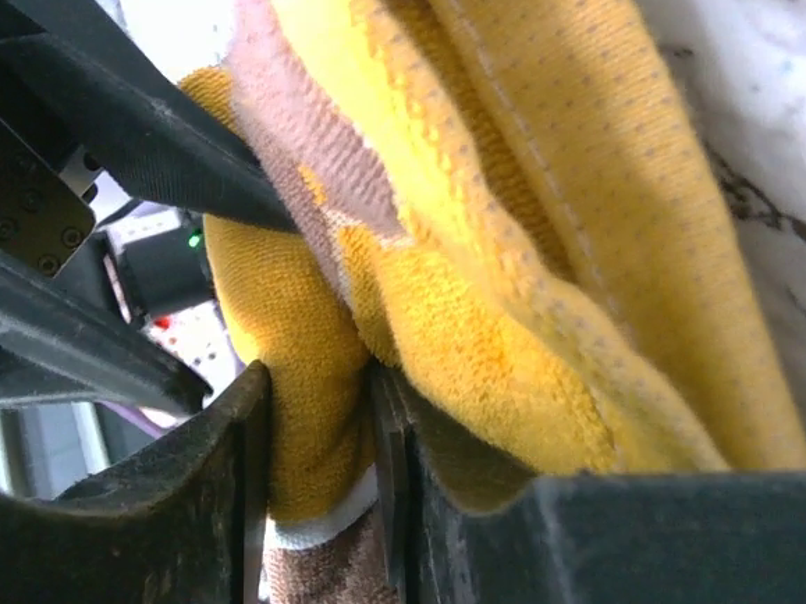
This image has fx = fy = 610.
How far the fingers are from the cloth located at (x=443, y=91)? Measure in cm. Roughly is fine. Reply in plain English.
Answer: roughly 9cm
